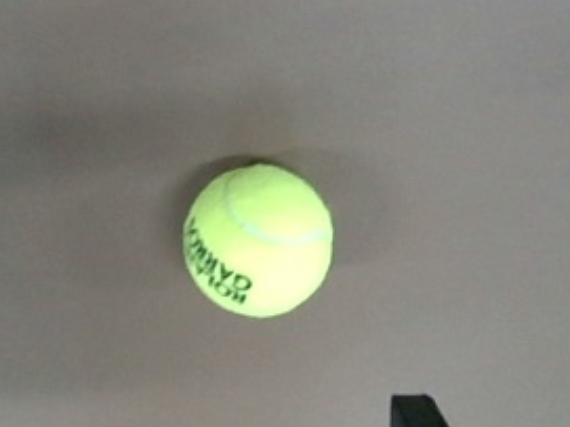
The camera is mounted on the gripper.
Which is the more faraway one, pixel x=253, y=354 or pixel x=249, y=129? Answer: Pixel x=253, y=354 is the more distant one.
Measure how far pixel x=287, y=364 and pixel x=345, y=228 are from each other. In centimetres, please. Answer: They're about 9.0cm apart.
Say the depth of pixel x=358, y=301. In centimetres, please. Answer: 43.9cm, roughly.
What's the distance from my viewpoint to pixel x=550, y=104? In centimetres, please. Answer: 39.0cm from the camera.
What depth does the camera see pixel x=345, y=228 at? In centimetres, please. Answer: 41.7cm.
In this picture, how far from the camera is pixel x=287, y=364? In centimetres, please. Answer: The camera is 45.7cm from pixel x=287, y=364.
